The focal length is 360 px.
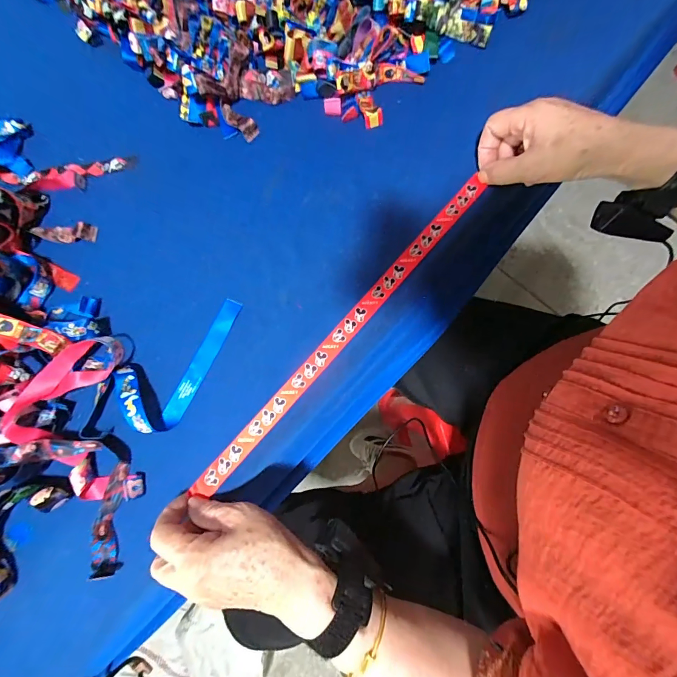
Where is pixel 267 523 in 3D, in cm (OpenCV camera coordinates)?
(-5.9, 15.4, 29.5)

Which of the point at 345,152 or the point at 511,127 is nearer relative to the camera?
the point at 511,127

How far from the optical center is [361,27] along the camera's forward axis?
409mm

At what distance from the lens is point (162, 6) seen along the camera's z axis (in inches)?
17.76

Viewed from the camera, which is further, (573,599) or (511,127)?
(511,127)

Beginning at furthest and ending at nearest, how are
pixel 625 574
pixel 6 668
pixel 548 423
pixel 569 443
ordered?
pixel 6 668 > pixel 548 423 > pixel 569 443 > pixel 625 574

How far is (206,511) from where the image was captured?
0.318m

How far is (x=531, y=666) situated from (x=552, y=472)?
112 mm

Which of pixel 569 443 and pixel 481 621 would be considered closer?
pixel 569 443

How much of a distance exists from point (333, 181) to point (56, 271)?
0.339m

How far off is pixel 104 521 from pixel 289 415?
20.2 cm

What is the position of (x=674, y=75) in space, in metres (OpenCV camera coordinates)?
(1.184, -0.928, 1.253)

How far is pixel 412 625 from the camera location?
29.9 centimetres

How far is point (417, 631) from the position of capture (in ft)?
0.970

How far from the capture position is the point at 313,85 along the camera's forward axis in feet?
1.420

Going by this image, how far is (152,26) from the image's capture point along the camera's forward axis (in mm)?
461

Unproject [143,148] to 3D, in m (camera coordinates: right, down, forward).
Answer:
(-0.245, -0.239, 0.446)

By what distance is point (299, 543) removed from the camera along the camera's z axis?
298 millimetres

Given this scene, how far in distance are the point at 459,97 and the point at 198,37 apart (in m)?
0.348

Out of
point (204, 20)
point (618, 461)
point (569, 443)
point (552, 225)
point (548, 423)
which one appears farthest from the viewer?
point (552, 225)

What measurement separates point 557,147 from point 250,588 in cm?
45.3

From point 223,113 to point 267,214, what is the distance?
0.154 metres

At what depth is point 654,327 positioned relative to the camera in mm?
239
